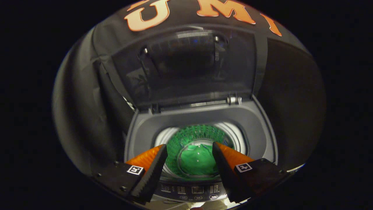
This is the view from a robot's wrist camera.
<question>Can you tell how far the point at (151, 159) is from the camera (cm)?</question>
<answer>Roughly 9.7 centimetres.</answer>
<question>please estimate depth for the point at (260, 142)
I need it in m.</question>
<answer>About 0.197 metres from the camera.</answer>
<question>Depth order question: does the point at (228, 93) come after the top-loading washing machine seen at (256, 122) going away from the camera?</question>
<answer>Yep.</answer>
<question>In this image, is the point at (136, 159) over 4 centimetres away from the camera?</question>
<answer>Yep.</answer>
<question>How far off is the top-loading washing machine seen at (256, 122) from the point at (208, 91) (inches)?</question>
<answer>Estimated: 7.0 inches.</answer>
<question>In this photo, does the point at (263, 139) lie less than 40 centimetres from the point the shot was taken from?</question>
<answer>Yep.</answer>
